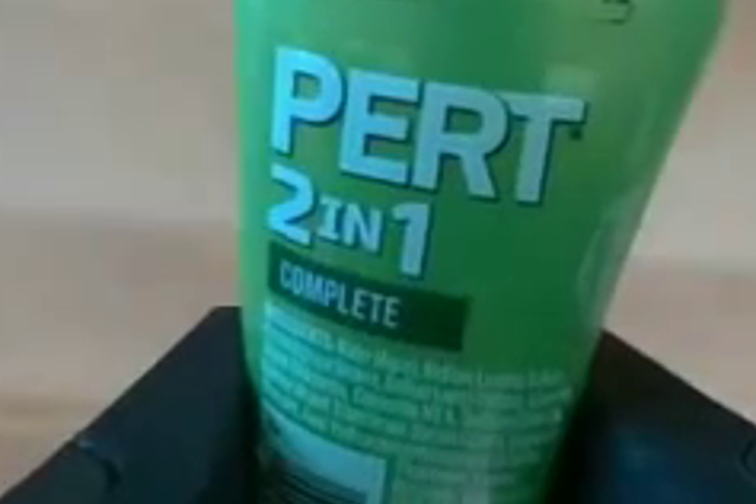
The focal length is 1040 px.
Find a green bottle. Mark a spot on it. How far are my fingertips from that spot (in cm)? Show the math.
Where the fingertips would meet: at (407, 371), depth ≈ 10.9 cm
Green bottle: at (476, 4), depth ≈ 6.6 cm
Ahead = object depth − fingertip depth = 6.6 − 10.9 = -4.3 cm
Right of the fingertips ≈ 0.0 cm
Down from the fingertips ≈ -3.0 cm
Distance = √(ahead² + right² + down²) = √((-4.3)² + 0.0² + (-3.0)²) = 5.2 cm
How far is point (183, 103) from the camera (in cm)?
19.9
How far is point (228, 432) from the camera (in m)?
0.077
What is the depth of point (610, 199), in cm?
7.2
